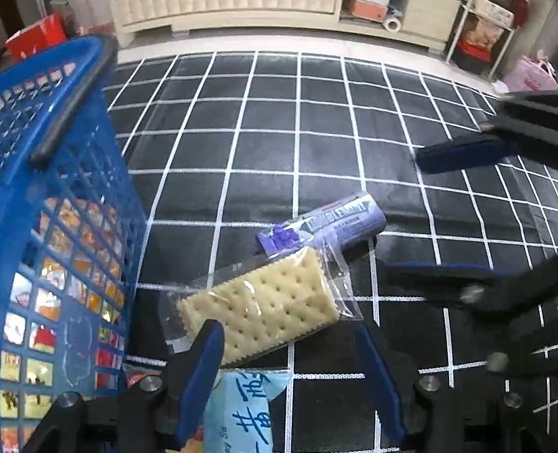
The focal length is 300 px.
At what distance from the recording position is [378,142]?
9.37 inches

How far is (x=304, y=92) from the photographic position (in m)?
0.272

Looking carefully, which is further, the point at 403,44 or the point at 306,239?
the point at 403,44

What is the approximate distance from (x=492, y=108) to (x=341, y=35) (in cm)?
120.3

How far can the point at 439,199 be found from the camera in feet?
0.690

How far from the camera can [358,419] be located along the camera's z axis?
0.440 ft

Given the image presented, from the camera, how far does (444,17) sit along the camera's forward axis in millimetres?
1012

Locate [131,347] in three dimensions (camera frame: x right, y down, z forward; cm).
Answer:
(-8.8, 7.0, 15.2)

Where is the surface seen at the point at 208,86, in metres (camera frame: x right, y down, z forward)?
(-0.071, -0.143, 0.276)

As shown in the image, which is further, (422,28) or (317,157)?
(422,28)

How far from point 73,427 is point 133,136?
9.57 inches

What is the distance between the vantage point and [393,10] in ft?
3.566

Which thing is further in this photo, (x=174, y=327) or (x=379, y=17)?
(x=379, y=17)

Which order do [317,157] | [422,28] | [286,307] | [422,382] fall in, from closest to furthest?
[422,382] → [286,307] → [317,157] → [422,28]

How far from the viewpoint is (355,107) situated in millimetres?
263

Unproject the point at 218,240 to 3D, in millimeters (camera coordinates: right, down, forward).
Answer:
(-38, 9, 187)

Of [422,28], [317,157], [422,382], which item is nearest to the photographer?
[422,382]

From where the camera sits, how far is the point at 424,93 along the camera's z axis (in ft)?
0.947

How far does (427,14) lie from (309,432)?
1.592m

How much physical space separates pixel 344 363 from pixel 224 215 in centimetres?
11.9

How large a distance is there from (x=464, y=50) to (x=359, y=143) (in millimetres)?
1469

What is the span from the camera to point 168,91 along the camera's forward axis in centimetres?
27.4

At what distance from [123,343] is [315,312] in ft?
0.365
